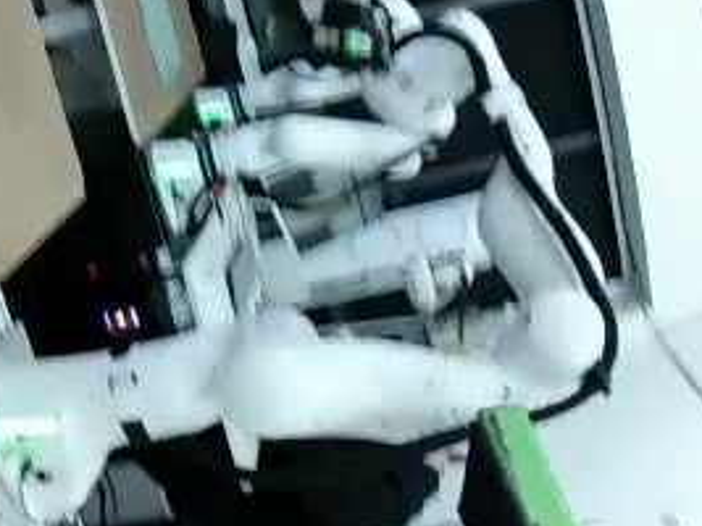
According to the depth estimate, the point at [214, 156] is 2.18 m from the camera.
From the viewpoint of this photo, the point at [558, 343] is 1.00 m away.
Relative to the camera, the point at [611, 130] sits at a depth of 4.58 m.
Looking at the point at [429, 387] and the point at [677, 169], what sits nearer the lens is the point at [429, 387].
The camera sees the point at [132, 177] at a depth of 2.20 m.
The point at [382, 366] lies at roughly 1.04 m from the camera.
